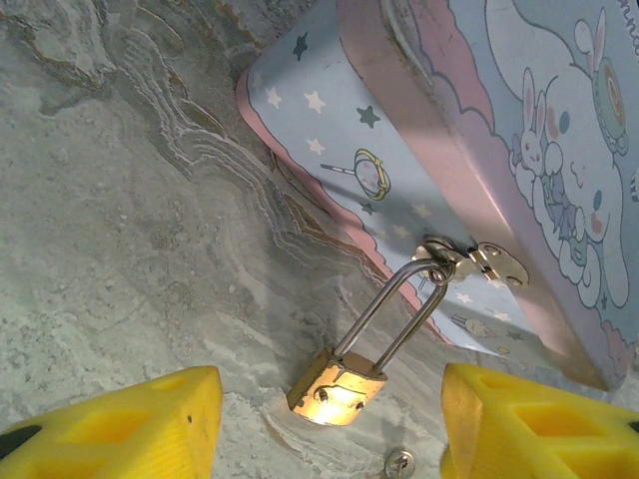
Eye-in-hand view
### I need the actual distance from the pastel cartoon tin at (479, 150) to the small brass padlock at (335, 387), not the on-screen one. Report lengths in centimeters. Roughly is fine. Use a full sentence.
The distance of the pastel cartoon tin at (479, 150) from the small brass padlock at (335, 387) is about 9 centimeters.

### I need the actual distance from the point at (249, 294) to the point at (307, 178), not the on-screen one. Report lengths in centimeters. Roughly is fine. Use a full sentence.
The distance of the point at (249, 294) from the point at (307, 178) is about 5 centimeters.

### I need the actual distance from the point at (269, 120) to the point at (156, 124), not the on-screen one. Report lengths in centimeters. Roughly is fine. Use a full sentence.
The distance of the point at (269, 120) from the point at (156, 124) is about 3 centimeters.

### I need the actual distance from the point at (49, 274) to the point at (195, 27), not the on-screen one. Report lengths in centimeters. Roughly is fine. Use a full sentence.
The distance of the point at (49, 274) from the point at (195, 27) is about 9 centimeters.

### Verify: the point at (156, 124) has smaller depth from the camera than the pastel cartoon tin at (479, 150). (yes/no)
No.

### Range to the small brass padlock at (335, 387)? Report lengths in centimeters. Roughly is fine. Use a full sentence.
The small brass padlock at (335, 387) lies at roughly 14 centimeters from the camera.

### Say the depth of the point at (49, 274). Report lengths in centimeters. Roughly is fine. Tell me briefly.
The point at (49, 274) sits 10 centimeters from the camera.

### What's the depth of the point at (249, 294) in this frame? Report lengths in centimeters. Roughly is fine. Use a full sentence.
The camera is separated from the point at (249, 294) by 14 centimeters.

